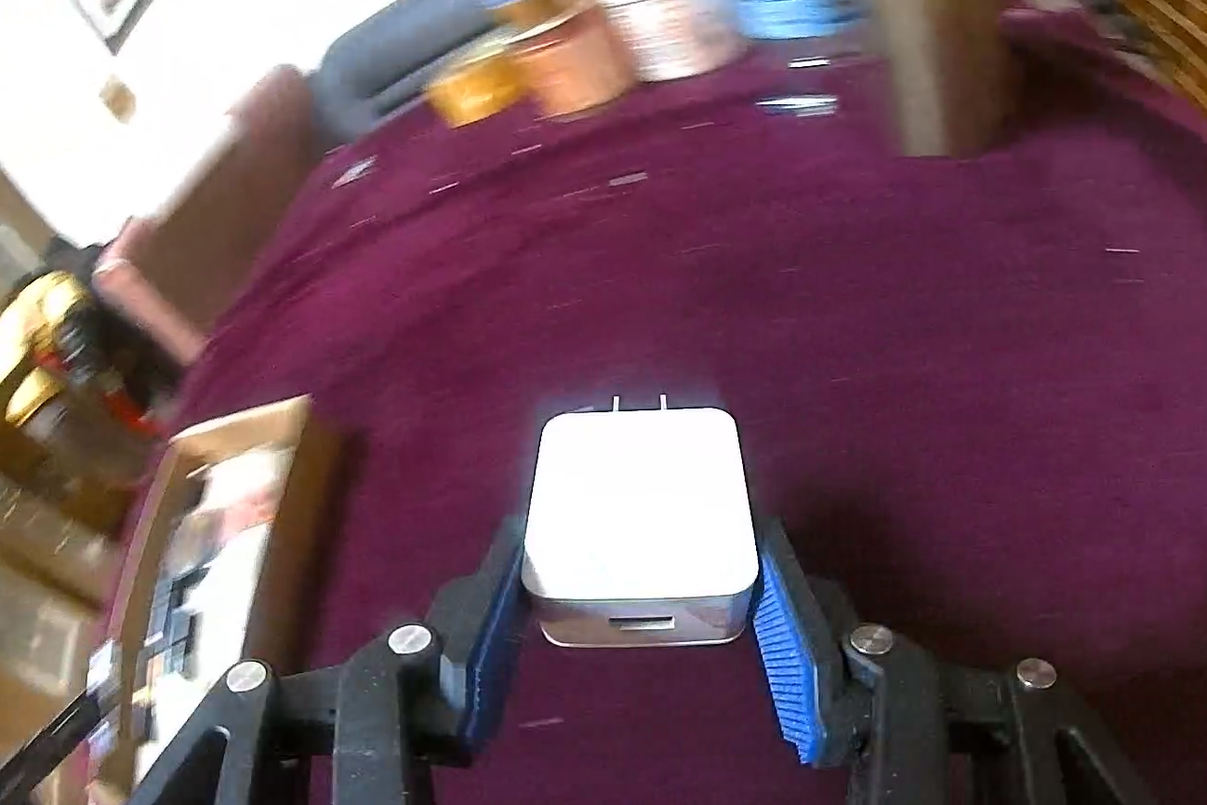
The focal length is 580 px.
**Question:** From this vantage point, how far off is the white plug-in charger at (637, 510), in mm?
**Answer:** 111 millimetres.

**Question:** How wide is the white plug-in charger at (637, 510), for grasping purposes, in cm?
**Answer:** 4.5 centimetres.

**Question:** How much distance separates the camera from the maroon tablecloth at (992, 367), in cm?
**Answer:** 17.4 centimetres.

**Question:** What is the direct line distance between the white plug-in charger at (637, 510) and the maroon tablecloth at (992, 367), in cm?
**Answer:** 14.3 centimetres.

